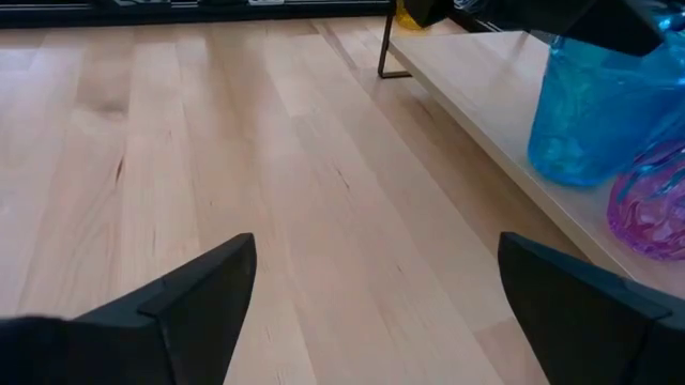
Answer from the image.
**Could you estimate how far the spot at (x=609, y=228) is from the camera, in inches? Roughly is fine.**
About 8 inches.

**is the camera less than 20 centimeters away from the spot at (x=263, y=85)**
No

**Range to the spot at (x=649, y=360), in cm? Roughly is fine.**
6 centimeters.

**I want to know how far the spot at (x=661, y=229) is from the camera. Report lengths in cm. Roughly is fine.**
It's 18 centimeters away.

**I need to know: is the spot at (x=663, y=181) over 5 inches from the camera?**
Yes

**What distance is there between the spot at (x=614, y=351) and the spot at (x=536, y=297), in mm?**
Around 22 millimeters, point to point.

